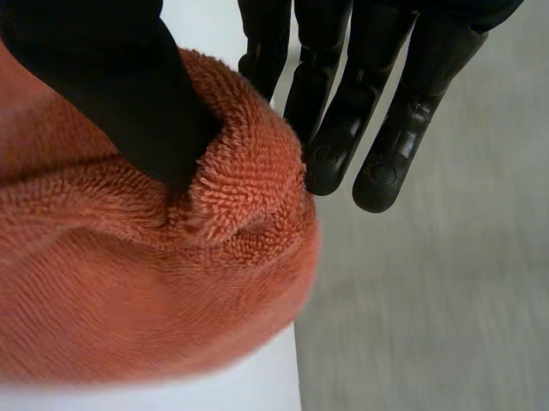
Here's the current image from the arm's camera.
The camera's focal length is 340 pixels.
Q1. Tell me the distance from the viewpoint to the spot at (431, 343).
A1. about 54.5 centimetres

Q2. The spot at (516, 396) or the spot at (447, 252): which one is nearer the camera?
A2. the spot at (516, 396)

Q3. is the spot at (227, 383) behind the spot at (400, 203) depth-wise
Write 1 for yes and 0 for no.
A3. 0

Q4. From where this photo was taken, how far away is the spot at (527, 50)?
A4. about 65.5 centimetres

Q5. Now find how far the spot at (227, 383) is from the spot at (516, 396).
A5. about 42.8 centimetres

